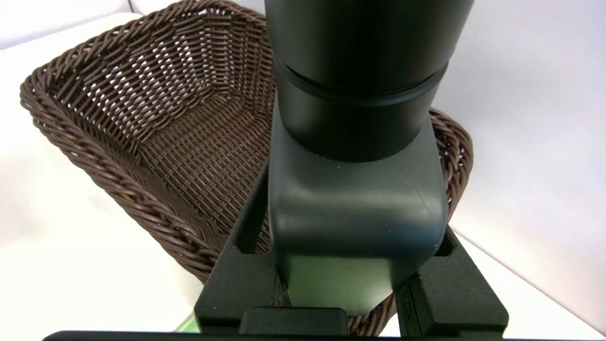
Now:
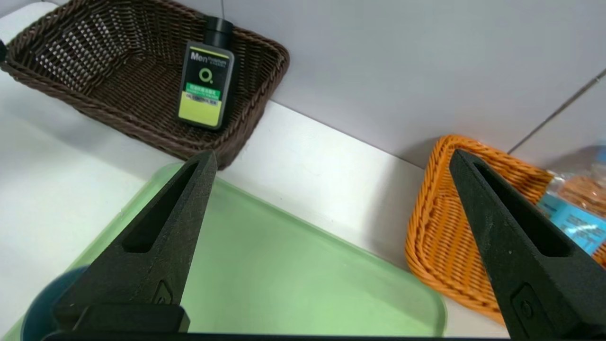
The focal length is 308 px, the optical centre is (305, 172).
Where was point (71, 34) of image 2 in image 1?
[141, 58]
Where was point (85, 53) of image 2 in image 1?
[154, 85]
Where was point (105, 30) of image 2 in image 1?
[188, 57]
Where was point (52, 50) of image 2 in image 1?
[109, 77]
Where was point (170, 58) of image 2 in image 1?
[264, 105]
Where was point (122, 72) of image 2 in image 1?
[196, 114]
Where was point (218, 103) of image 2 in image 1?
hidden
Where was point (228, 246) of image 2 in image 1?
out of view
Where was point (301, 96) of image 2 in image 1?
hidden
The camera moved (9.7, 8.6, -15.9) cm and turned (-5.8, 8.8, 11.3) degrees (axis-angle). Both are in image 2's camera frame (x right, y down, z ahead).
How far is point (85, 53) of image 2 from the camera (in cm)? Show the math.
Same point in image 1: (154, 85)
Lens distortion: small
With the camera's turn undone = (154, 85) rotated by (5.8, -8.8, -11.3) degrees = (64, 81)
Disparity in y = 81 − 53 = 28 px
Pixels from centre = 81 − 172 = -91 px
Depth = (focal length × move down − pixels from centre × move ahead) ÷ disparity = (308 × 8.6 − (-91) × (-15.9)) ÷ 28 = (2648.8 − 1446.9) ÷ 28 = 1201.9 ÷ 28 = 42.9 cm
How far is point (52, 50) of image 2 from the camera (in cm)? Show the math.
Same point in image 1: (109, 77)
Lens distortion: small
With the camera's turn undone = (109, 77) rotated by (5.8, -8.8, -11.3) degrees = (5, 80)
Disparity in x = 5 − 52 = -47 px
Pixels from centre = 5 − 305 = -300 px
Depth = (focal length × move right − pixels from centre × move ahead) ÷ disparity = (308 × 9.7 − (-300) × (-15.9)) ÷ (-47) = (2987.6 − 4770) ÷ (-47) = -1782.4 ÷ (-47) = 37.9 cm
